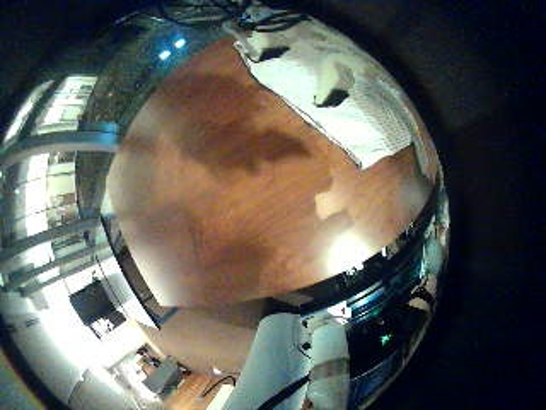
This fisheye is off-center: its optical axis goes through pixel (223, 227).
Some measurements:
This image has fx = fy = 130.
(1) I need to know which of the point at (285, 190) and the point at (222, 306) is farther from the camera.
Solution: point at (222, 306)
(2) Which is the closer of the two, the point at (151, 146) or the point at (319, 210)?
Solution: point at (319, 210)
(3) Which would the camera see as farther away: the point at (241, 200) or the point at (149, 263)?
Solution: point at (149, 263)
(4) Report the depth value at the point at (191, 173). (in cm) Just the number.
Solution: 24.3
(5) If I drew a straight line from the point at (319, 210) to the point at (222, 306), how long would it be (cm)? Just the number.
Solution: 147.9
